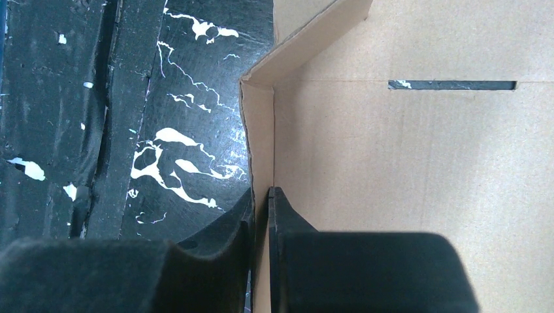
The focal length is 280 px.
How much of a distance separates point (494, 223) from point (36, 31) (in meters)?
0.287

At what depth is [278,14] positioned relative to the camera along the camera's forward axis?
14.6 centimetres

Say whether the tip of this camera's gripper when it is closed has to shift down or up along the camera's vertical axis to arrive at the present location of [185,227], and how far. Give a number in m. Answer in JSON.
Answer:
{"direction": "down", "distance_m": 0.026}

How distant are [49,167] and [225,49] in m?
0.147

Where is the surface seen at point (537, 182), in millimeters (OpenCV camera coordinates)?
(134, 12, 144)

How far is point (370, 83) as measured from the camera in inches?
5.70

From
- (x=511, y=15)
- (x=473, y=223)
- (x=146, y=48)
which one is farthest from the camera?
(x=146, y=48)

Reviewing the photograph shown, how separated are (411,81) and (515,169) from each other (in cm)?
7.1

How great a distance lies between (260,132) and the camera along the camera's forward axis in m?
0.138

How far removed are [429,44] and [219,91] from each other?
0.364 feet

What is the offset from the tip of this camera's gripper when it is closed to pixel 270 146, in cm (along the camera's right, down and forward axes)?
(0.4, -2.5, 0.2)

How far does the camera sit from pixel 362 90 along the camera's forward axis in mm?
146

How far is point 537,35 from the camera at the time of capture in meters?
0.131

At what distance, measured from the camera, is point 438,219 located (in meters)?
0.154

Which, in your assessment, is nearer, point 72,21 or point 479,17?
point 479,17

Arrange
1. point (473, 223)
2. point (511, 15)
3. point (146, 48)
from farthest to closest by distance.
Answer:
point (146, 48), point (473, 223), point (511, 15)

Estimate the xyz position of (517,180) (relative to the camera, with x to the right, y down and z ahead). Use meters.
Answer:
(0.124, 0.011, 0.145)

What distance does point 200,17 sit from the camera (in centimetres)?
15.3

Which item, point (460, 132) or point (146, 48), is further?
point (146, 48)

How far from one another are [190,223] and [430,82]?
0.159m

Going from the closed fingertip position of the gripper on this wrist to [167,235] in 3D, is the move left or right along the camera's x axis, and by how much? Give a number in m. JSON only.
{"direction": "left", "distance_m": 0.064}

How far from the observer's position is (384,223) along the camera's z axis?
159mm

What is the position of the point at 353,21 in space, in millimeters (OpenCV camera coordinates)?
(37, -67, 137)

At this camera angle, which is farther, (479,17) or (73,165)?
(73,165)

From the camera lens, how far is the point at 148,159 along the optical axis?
17.5 cm

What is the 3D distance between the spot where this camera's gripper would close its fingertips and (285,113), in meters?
0.045

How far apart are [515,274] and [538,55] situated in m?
0.115
